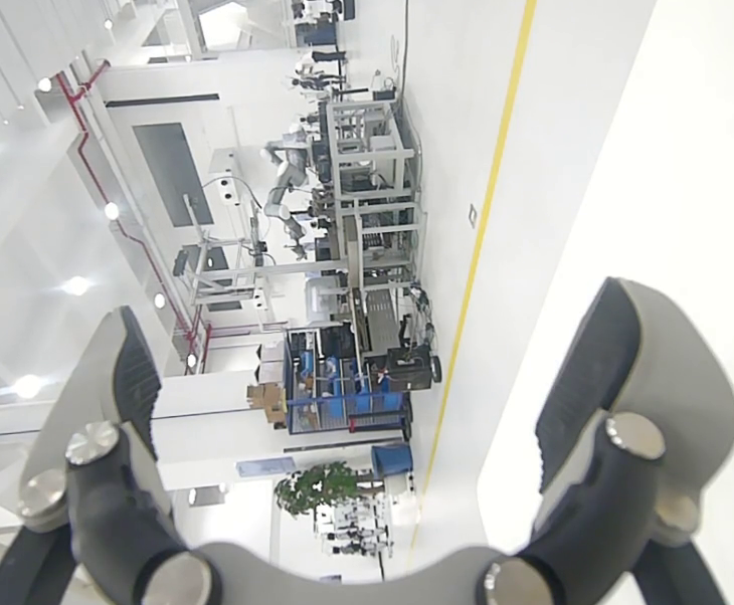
**how much farther is the spot at pixel (342, 398) compared to the spot at pixel (429, 393)**
roughly 77 centimetres

**quick q: the spot at pixel (250, 1) farther from cam than the spot at pixel (35, 343)? Yes or no?**
yes

**In this picture, how far from the camera is the spot at pixel (485, 221)?**
roughly 265 centimetres

**Straight-line distance, the spot at pixel (485, 221) to the spot at pixel (590, 8)?**
roughly 130 centimetres

**Need depth of the spot at pixel (590, 8) from the camera.**
roughly 144 centimetres

**How much distance separates the camera from the spot at pixel (208, 445)?**
roughly 574 centimetres

**Kindly provide the distance between the spot at pixel (250, 1) and the spot at pixel (429, 393).**
roughly 551 centimetres

